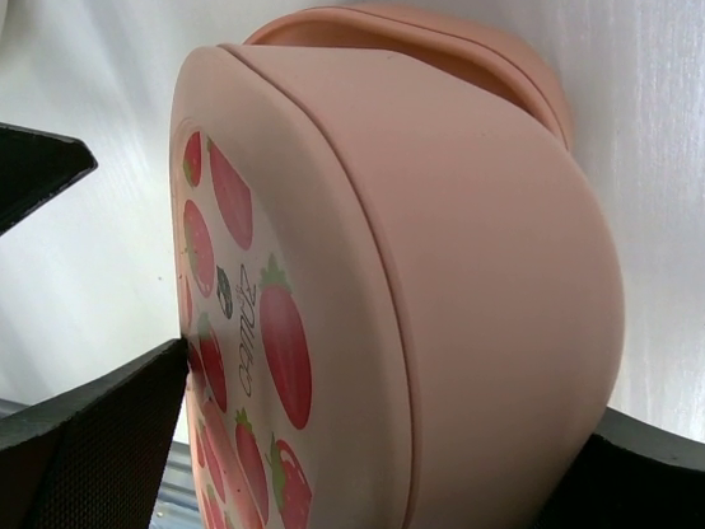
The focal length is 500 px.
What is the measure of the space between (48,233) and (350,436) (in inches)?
11.85

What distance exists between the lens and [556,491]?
0.09 m

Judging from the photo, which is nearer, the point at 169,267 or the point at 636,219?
the point at 636,219

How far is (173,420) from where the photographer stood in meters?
0.13

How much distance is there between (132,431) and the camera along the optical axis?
105mm

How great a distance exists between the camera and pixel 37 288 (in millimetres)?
336

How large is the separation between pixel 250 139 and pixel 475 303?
42 mm

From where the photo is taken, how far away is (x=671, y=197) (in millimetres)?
154

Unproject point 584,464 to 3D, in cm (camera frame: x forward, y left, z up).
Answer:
(8.1, -3.8, -3.3)

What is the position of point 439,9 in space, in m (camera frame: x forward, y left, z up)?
(0.155, -0.027, 0.078)

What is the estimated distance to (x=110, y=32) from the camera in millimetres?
209

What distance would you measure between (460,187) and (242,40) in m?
0.15

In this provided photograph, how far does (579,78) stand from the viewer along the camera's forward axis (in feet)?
0.49

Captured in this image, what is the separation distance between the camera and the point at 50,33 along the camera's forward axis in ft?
0.73

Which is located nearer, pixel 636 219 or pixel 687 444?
pixel 687 444

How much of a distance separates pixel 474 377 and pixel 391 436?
0.01 m

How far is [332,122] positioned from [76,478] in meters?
0.07

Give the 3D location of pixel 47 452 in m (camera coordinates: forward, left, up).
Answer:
(0.073, 0.047, -0.029)

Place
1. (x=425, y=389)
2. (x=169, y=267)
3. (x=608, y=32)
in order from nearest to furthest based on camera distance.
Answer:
(x=425, y=389), (x=608, y=32), (x=169, y=267)

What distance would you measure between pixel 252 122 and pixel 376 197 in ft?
0.08

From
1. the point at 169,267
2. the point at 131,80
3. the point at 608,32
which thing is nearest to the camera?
the point at 608,32

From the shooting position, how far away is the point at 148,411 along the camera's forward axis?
0.372 ft
